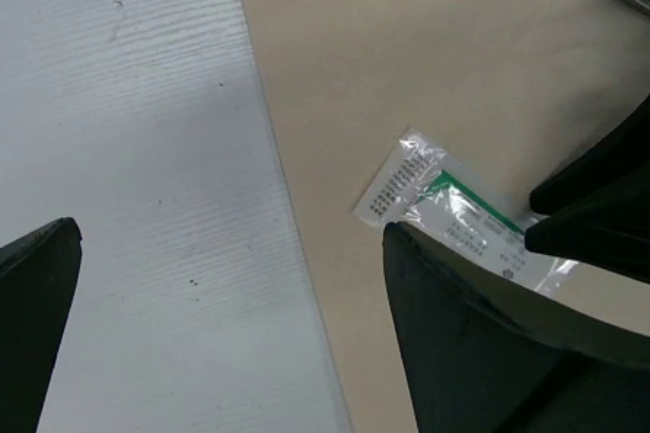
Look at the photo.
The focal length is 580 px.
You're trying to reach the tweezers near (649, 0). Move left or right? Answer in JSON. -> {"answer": "right"}
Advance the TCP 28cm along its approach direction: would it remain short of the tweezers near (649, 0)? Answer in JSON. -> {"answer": false}
